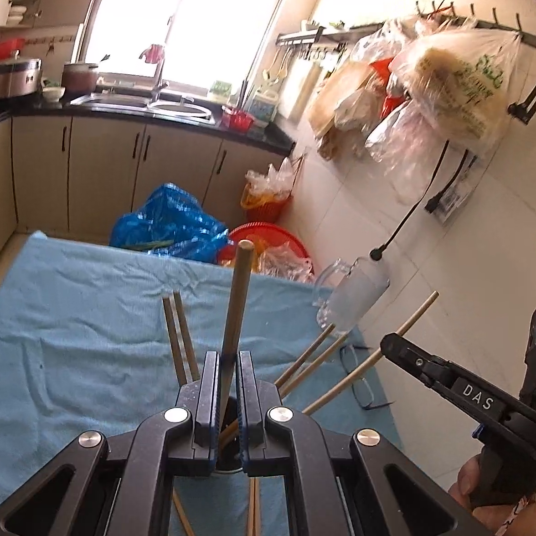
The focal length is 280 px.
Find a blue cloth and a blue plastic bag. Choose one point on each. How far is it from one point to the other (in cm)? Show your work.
Blue cloth: at (69, 352), depth ~ 33.1 cm
Blue plastic bag: at (171, 224), depth ~ 81.7 cm
Gap across the image ~ 27.9 cm
Depth gap = 81.7 - 33.1 = 48.6 cm
Straight-line distance = sqrt(gap across the image**2 + depth gap**2) = sqrt(27.9**2 + 48.6**2) = 56.0 cm
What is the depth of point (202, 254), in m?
0.70
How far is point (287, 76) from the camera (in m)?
1.26
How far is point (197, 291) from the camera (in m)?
0.49
